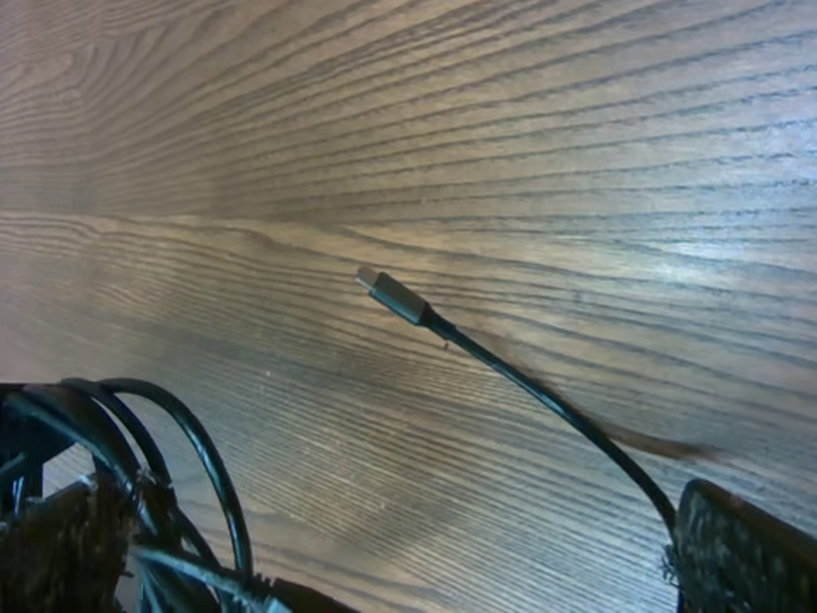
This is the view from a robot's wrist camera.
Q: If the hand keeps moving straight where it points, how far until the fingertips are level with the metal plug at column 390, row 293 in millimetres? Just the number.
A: 160
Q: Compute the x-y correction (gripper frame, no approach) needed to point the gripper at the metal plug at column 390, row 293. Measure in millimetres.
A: left: 10; down: 30
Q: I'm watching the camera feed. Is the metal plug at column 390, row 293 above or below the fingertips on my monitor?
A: above
